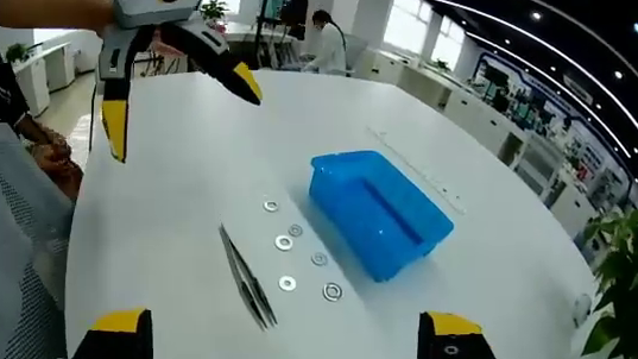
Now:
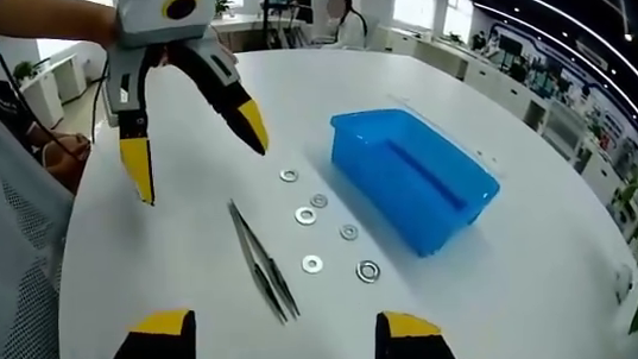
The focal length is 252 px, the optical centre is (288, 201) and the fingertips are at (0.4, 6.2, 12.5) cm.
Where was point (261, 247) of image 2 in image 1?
[247, 268]
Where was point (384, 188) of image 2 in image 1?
[351, 224]
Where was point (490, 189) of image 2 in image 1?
[445, 228]
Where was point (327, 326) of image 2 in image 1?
[298, 336]
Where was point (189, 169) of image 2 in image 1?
[183, 189]
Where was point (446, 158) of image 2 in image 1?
[409, 199]
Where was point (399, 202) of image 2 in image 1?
[363, 237]
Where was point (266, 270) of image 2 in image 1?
[250, 286]
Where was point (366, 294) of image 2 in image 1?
[330, 310]
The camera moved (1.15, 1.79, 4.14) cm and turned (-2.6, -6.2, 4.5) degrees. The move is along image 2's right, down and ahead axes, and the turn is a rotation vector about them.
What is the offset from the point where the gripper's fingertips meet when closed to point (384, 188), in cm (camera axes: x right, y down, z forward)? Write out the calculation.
Same point in image 1: (351, 224)
Lens distortion: small
Corrected for the turn = (351, 224) rotated by (2.6, 6.2, -4.5) degrees = (382, 207)
Disparity in y = 207 - 188 = 19 px
Pixels from centre = 207 - 201 = 6 px
Depth = (focal length × move down - pixels from centre × move ahead) / disparity = (252 × 1.79 - 6 × 4.14) / 19 = (451.08 - 24.84) / 19 = 426.24 / 19 = 22.4 cm
Right of the camera ≈ 9.0 cm
Down from the camera ≈ -1.2 cm
Offset = (right, down, depth) - fingertips = (9.0, -1.2, 22.4) - (0.4, 6.2, 12.5) = (8.6, -7.4, 9.9) cm
If I closed now, would that point be between the fingertips? no
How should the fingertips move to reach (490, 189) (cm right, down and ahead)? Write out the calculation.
Same point in image 1: (445, 228)
Lens distortion: too large to triangulate
Depth ≈ 20.2 cm
Right of the camera ≈ 21.3 cm
Down from the camera ≈ -1.2 cm
Offset = (right, down, depth) - fingertips = (21.3, -1.2, 20.2) - (0.4, 6.2, 12.5) = (20.9, -7.4, 7.7) cm
If I closed now, would that point be between the fingertips? no
